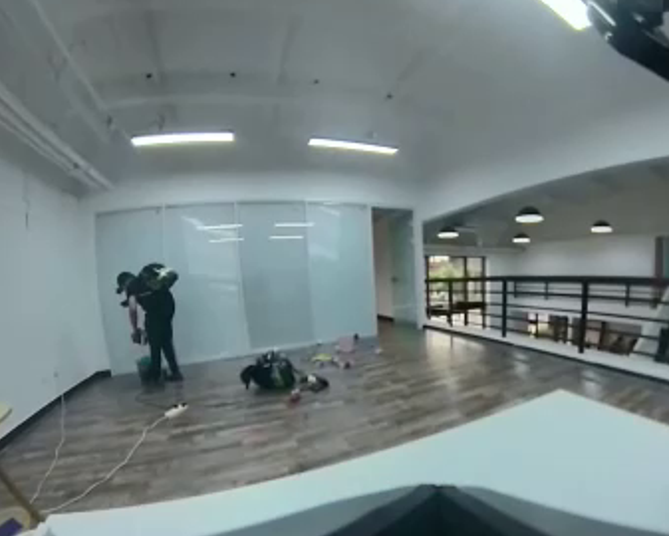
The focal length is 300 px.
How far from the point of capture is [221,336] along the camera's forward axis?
4.275m

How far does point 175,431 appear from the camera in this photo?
1.998m

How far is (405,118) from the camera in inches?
171.76

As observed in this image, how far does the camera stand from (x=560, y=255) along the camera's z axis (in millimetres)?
4704

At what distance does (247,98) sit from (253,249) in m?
1.928

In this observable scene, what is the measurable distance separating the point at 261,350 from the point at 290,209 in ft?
6.775

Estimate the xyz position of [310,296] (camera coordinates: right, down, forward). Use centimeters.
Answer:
(-35.9, 41.9, 461.8)

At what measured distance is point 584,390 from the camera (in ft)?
5.467

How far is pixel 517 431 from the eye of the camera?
324mm

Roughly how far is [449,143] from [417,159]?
830 millimetres

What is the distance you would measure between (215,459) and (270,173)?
12.734ft

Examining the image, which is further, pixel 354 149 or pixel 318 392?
pixel 354 149

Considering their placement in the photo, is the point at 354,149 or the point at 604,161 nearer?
the point at 604,161

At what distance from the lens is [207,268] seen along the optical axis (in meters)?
4.324

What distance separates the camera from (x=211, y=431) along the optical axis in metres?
1.972

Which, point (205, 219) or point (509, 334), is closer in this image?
point (509, 334)

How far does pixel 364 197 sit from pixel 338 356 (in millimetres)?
2557

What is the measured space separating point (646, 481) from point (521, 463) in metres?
0.156

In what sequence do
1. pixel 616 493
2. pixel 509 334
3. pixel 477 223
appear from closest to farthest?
1. pixel 616 493
2. pixel 509 334
3. pixel 477 223

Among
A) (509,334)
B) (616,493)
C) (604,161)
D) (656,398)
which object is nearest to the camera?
(616,493)

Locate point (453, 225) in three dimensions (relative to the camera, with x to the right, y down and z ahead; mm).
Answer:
(2160, -872, 5430)

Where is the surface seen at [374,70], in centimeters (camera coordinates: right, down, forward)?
(33.6, -235.2, 345.9)

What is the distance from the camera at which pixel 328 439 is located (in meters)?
1.691
